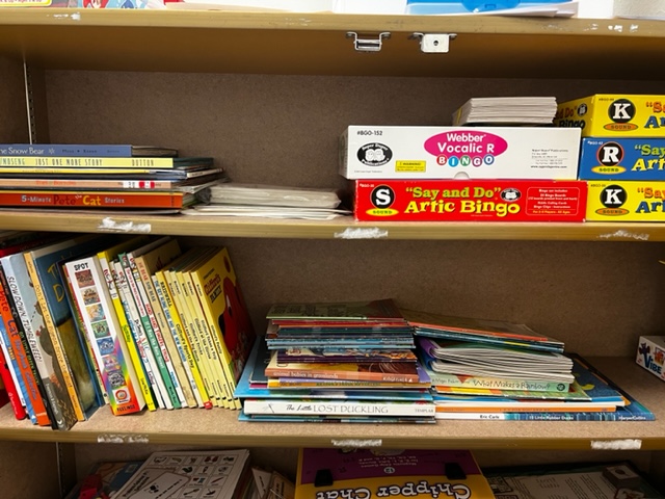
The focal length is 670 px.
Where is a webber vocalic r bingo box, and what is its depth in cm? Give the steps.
Location: (458, 153)
Endpoints: (340, 153), (579, 151)
Size in the image = √((579 - 340)² + (153 - 151)²) = 239 px
Actual size ≈ 29.1 cm
Depth = focal length · actual size / size in the image = 670 · 29.1 / 239 = 81.6 cm
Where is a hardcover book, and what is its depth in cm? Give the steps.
Location: (122, 313)
Endpoints: (113, 246), (149, 409)
Size in the image = √((149 - 113)² + (409 - 246)²) = 167 px
Actual size ≈ 21.1 cm
Depth = focal length · actual size / size in the image = 670 · 21.1 / 167 = 84.7 cm
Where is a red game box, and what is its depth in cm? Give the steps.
Location: (470, 201)
Endpoints: (355, 199), (584, 201)
Size in the image = √((584 - 355)² + (201 - 199)²) = 229 px
Actual size ≈ 27.8 cm
Depth = focal length · actual size / size in the image = 670 · 27.8 / 229 = 81.3 cm
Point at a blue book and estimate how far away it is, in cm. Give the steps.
Location: (590, 389)
Endpoints: (436, 416), (648, 410)
Size in the image = √((648 - 436)² + (416 - 410)²) = 212 px
Actual size ≈ 28.2 cm
Depth = focal length · actual size / size in the image = 670 · 28.2 / 212 = 89.1 cm
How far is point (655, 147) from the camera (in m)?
0.817
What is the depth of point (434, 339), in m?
0.936
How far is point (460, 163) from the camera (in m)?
0.818
